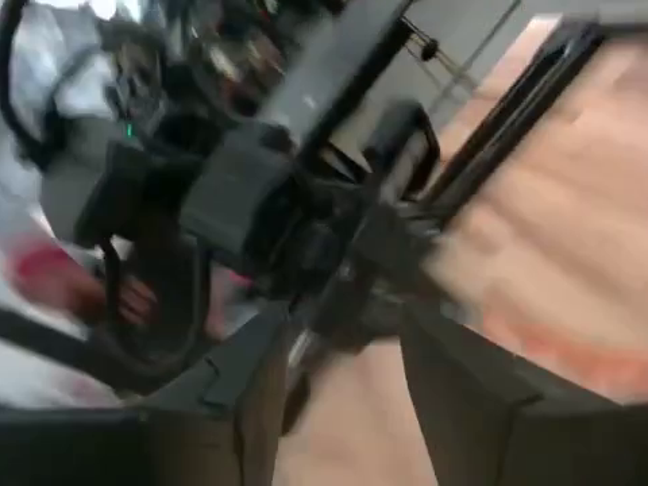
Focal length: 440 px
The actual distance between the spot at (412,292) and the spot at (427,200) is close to 47.3 cm.
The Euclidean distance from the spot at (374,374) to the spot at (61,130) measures 47.2 cm.
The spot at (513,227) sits 51.3 cm from the camera.
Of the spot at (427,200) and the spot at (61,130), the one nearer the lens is the spot at (61,130).
